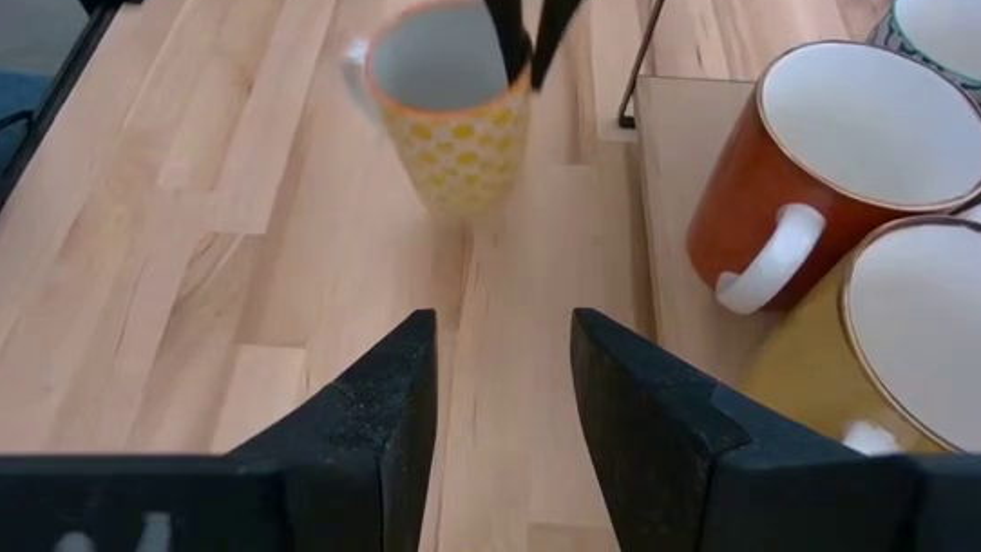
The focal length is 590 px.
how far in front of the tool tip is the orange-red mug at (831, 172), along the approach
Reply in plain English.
The forward offset of the orange-red mug at (831, 172) from the gripper's fingertips along the tool axis is 12.9 cm.
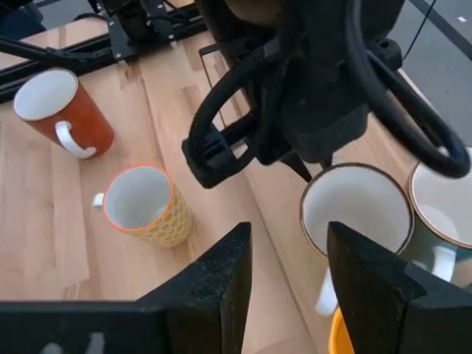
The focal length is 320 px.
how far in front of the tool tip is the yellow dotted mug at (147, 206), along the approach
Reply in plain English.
The forward offset of the yellow dotted mug at (147, 206) from the gripper's fingertips along the tool axis is 28.8 cm.
